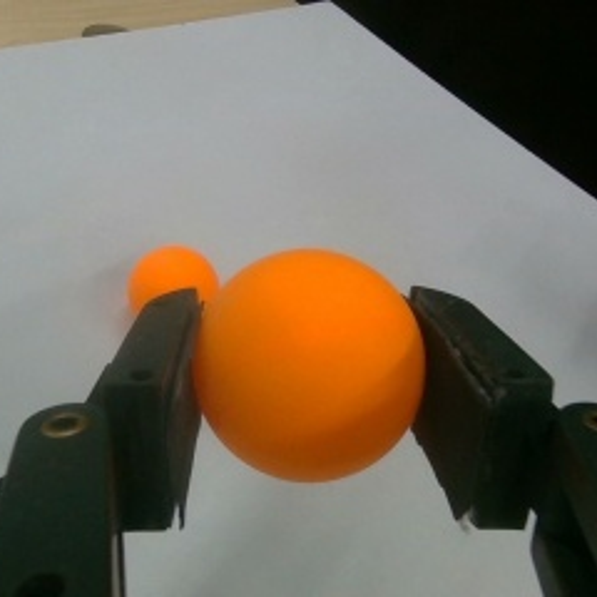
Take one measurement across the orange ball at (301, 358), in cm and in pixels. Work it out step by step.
Actual span: about 3.3 cm
Opposite edges: (227, 284), (389, 446)
Span in the image = sqrt((389 - 227)^2 + (446 - 284)^2) = 229 px
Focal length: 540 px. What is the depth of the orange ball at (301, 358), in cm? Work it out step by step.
Depth = focal length * actual span / span in the image = 540 * 3.3 / 229 = 7.8 cm
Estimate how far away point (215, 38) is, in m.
0.43
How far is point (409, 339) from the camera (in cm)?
7.7
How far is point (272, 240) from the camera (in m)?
0.31
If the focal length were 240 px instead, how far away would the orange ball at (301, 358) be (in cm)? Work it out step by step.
Depth = focal length * actual span / span in the image = 240 * 3.3 / 229 = 3.5 cm
